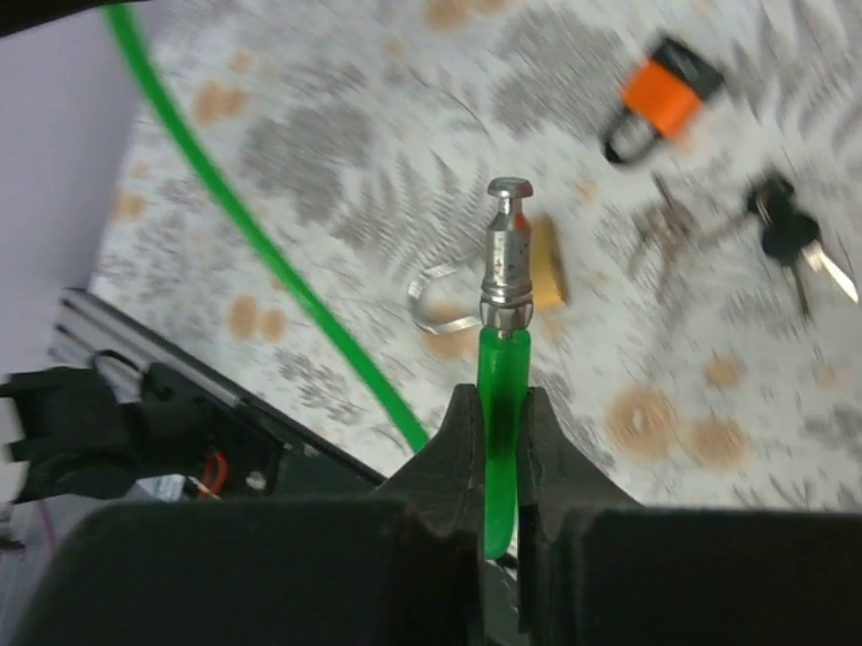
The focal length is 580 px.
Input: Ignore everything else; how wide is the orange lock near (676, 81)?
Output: It's about 42 mm across.
